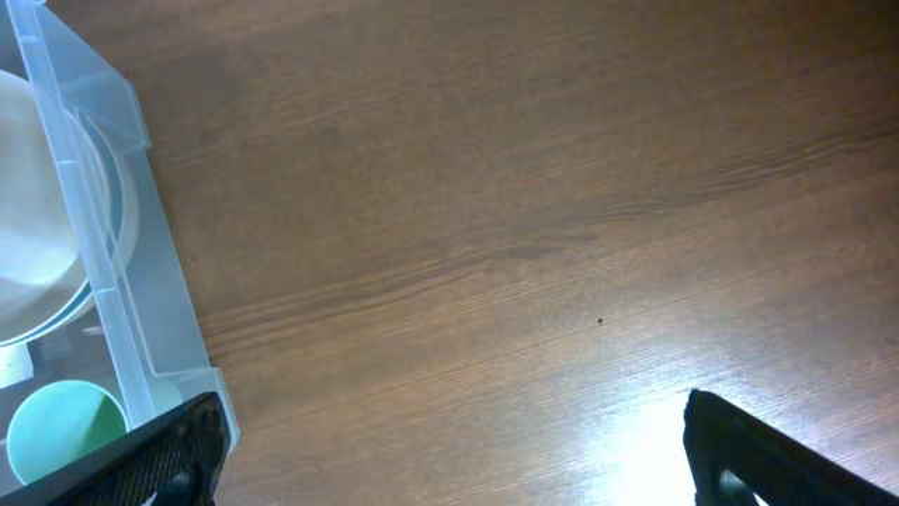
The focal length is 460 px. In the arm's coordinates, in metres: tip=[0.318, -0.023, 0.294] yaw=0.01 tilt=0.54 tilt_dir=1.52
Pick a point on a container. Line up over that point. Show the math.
Container: pixel (127, 338)
Spot straight below the gripper: (435, 331)
Offset right in the image ≈ -0.184 m
Offset up in the image ≈ 0.003 m
Image right, in the arm's axes = (cos(yaw), sin(yaw)) = (cos(0.01), sin(0.01)) = (1.000, 0.010)
Image up, in the arm's axes = (-sin(yaw), cos(yaw)) = (-0.010, 1.000)
Move = offset right × image right + offset up × image up = -0.184 × (1.000, 0.010) + 0.003 × (-0.010, 1.000) = (-0.184, 0.001) m
Goal = tip + move = (0.318, -0.023) + (-0.184, 0.001) = (0.134, -0.022) m
Distance to move = √((-0.184)² + 0.001²) = 0.184 m
Already lined up (within 0.02 m)? 0.184 ≥ 0.02, so no
